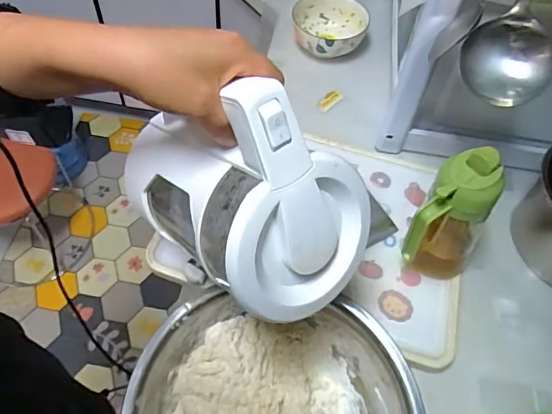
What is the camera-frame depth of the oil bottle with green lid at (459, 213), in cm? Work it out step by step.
Edge pixels: (488, 146), (423, 275)
True size parallel to the image plane ≈ 16.3 cm
Apparent size = √((488 - 423)² + (275 - 146)²) = 144 px
Focal length ≈ 470 px
Distance from the camera = focal length · true size / apparent size = 470 · 16.3 / 144 = 53.2 cm
